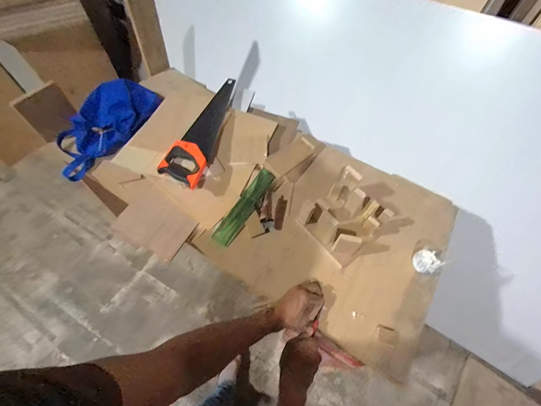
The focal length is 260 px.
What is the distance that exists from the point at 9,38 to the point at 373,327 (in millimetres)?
1414

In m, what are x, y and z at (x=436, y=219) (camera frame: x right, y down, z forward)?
(0.478, 0.047, 0.745)

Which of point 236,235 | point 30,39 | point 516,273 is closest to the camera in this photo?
point 236,235

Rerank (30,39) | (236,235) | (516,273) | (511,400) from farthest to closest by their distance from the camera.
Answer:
(516,273), (511,400), (30,39), (236,235)

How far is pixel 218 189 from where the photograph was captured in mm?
712

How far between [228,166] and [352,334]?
0.53 m

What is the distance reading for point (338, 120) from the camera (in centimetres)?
128.5

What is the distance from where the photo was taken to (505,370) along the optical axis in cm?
118.5

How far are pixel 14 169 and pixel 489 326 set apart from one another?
260.8cm

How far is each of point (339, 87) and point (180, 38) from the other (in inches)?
29.28

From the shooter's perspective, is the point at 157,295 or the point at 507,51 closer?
the point at 507,51

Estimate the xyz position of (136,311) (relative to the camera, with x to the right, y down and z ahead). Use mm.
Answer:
(-657, 530, 1265)

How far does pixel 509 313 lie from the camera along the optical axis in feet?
3.97

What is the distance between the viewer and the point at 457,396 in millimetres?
1115

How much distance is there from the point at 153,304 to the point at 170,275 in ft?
0.50

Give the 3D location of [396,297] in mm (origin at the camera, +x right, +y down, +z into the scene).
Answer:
(307, 231, 628)

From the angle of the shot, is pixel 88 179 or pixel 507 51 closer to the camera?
pixel 88 179

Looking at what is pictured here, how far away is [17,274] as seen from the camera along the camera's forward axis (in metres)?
1.26

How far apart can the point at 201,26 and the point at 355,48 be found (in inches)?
26.21

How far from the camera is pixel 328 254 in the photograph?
67.3 cm

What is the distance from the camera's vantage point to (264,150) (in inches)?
31.10

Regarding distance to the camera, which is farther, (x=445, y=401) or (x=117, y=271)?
(x=117, y=271)

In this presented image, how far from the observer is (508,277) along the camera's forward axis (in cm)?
122.5
